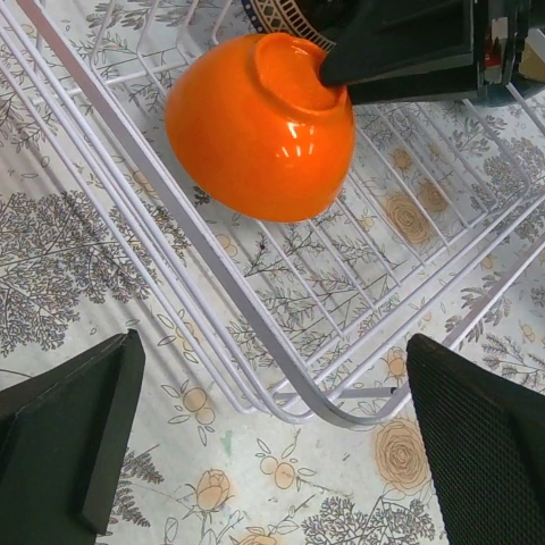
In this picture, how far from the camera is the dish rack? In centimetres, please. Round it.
It's roughly 37 cm from the lens.
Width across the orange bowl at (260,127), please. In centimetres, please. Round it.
10 cm
